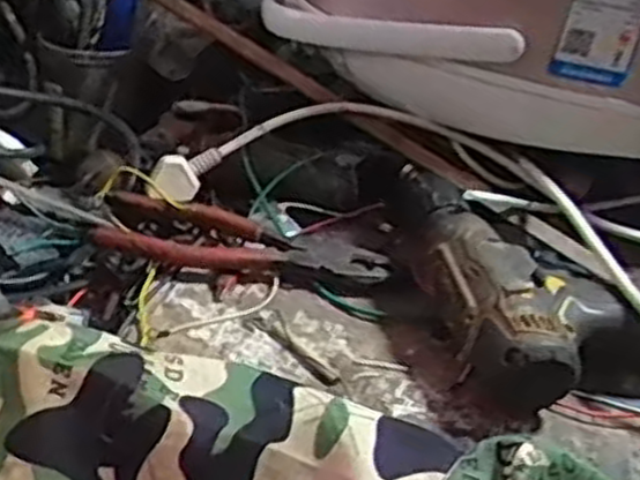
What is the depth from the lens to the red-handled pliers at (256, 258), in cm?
56.3
